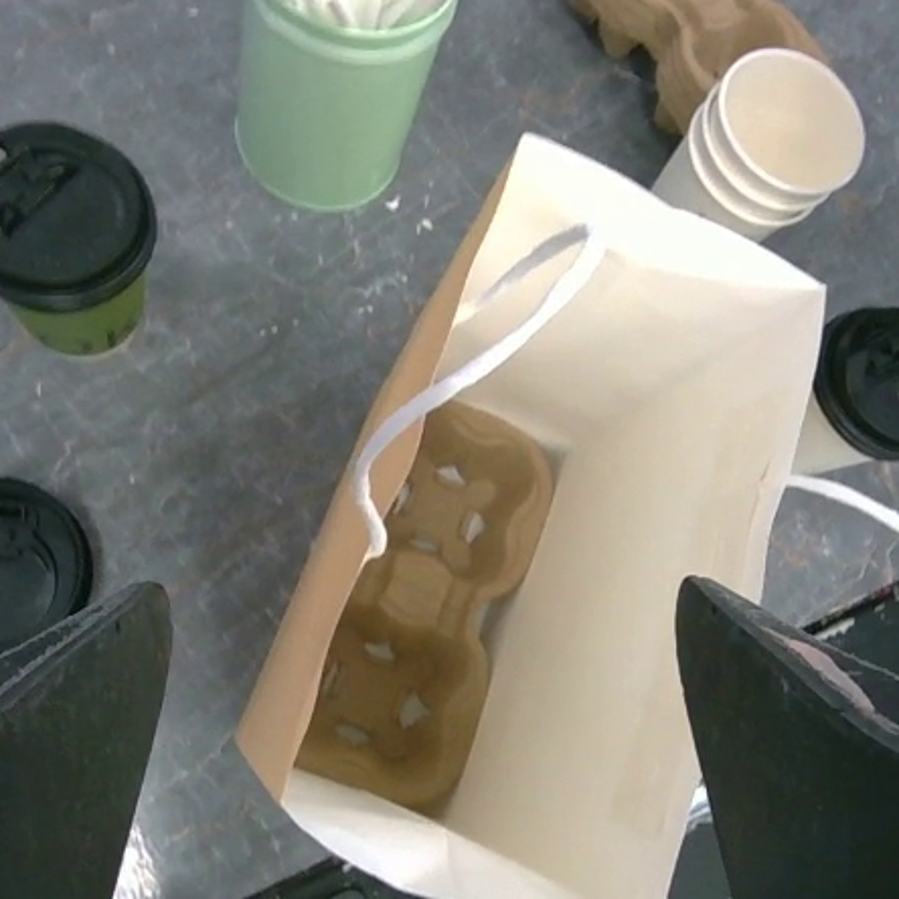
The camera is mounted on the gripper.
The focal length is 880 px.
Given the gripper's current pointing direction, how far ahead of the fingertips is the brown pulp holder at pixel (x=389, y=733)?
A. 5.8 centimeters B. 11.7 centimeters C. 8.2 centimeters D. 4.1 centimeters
B
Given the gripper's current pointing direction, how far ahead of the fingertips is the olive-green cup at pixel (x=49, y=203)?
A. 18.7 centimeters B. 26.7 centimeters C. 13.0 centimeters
B
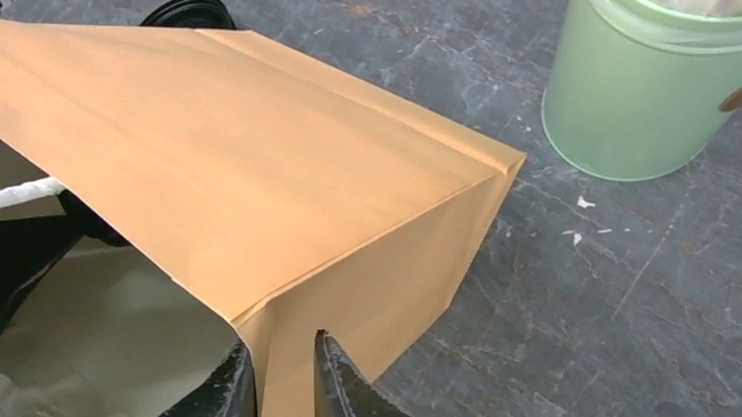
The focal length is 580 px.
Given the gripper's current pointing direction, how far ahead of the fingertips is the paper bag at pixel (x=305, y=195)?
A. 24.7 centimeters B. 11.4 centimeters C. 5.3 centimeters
C
